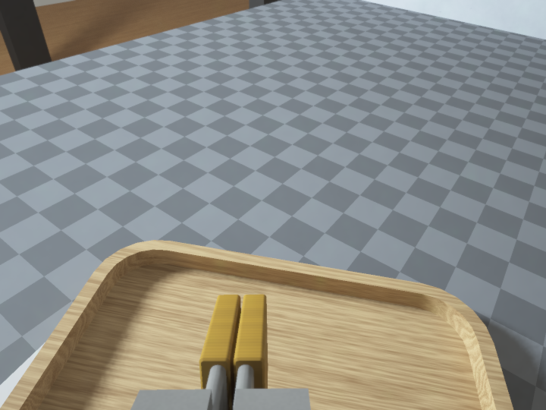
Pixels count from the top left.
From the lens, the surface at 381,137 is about thirty-eight centimetres away.
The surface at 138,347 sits nineteen centimetres from the camera.
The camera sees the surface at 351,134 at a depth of thirty-eight centimetres.
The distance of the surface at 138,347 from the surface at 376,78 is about forty-three centimetres.
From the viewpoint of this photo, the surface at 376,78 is fifty centimetres away.
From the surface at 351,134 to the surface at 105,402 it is thirty centimetres.
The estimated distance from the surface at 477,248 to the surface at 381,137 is fifteen centimetres.
